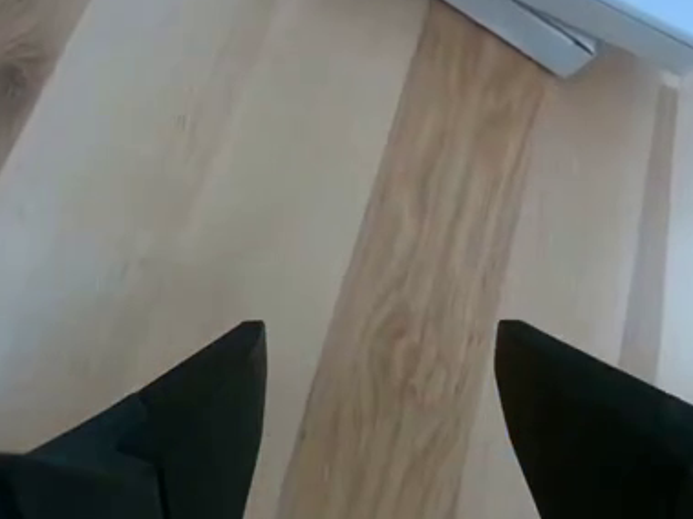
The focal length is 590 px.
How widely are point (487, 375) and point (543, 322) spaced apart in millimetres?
25

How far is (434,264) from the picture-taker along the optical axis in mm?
167

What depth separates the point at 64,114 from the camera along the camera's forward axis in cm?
14.2

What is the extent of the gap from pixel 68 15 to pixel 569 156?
0.496 ft

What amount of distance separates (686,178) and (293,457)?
16.2cm

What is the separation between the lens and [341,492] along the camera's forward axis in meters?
0.146

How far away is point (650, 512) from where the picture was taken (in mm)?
65

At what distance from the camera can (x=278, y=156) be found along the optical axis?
15.8cm

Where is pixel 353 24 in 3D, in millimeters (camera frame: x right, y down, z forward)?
(2, -70, 173)

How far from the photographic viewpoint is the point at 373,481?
149mm

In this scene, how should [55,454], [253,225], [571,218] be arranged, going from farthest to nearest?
[571,218] → [253,225] → [55,454]

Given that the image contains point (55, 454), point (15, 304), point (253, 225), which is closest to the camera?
point (55, 454)

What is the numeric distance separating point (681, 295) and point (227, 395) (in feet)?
0.551

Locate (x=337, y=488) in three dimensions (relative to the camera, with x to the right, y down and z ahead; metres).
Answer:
(-0.002, 0.056, 0.146)

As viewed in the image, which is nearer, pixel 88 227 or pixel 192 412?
pixel 192 412

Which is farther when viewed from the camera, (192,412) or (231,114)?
(231,114)

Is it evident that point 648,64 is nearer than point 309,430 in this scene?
No

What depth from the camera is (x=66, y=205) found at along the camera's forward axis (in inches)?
5.44

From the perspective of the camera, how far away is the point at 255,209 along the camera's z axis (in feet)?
0.502

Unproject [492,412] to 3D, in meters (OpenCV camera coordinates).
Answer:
(0.040, 0.042, 0.164)

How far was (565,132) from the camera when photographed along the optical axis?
7.51 inches

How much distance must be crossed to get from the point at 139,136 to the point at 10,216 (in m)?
0.036

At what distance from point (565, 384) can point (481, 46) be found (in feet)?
0.445
